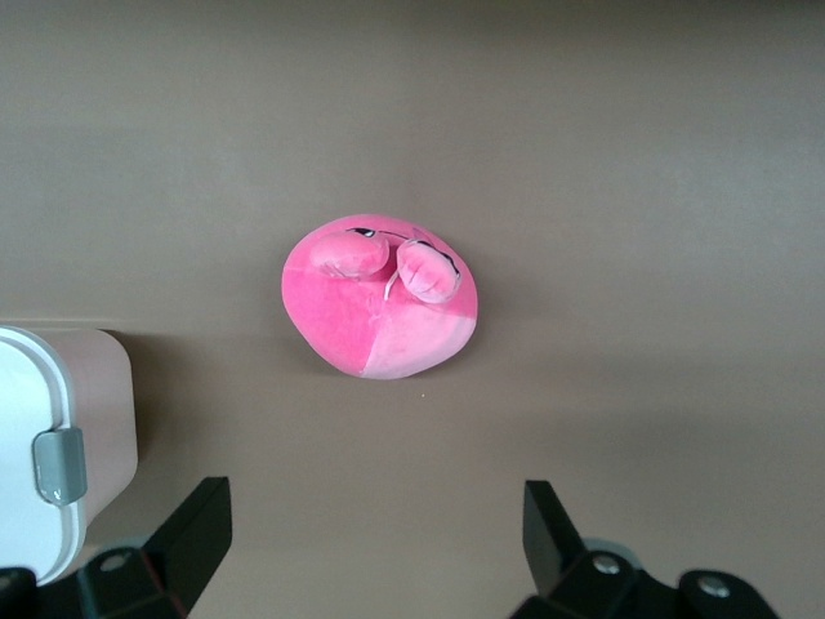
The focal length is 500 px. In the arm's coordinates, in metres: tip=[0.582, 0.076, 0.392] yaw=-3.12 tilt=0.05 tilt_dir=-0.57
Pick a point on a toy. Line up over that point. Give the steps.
Toy: pixel (379, 295)
Where the gripper would land: (413, 352)
Offset right in the image ≈ -0.026 m
Offset up in the image ≈ 0.051 m
Image right, in the arm's axes = (cos(yaw), sin(yaw)) = (cos(-3.12), sin(-3.12)) = (-1.000, -0.022)
Image up, in the arm's axes = (-sin(yaw), cos(yaw)) = (0.022, -1.000)
Move = offset right × image right + offset up × image up = -0.026 × (-1.000, -0.022) + 0.051 × (0.022, -1.000) = (0.027, -0.050) m
New position = tip + move = (0.582, 0.076) + (0.027, -0.050) = (0.609, 0.026) m
Length of the move = √(0.027² + (-0.050)²) = 0.057 m
Already lined up (within 0.02 m)? 0.057 ≥ 0.02, so no
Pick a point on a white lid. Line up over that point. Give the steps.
White lid: pixel (41, 531)
Where the gripper would land: (413, 352)
Offset right in the image ≈ -0.319 m
Offset up in the image ≈ -0.149 m
Image right, in the arm's axes = (cos(yaw), sin(yaw)) = (cos(-3.12), sin(-3.12)) = (-1.000, -0.022)
Image up, in the arm's axes = (-sin(yaw), cos(yaw)) = (0.022, -1.000)
Move = offset right × image right + offset up × image up = -0.319 × (-1.000, -0.022) + (-0.149) × (0.022, -1.000) = (0.316, 0.156) m
New position = tip + move = (0.582, 0.076) + (0.316, 0.156) = (0.898, 0.232) m
Length of the move = √(0.316² + 0.156²) = 0.352 m
Already lined up (within 0.02 m)? 0.352 ≥ 0.02, so no
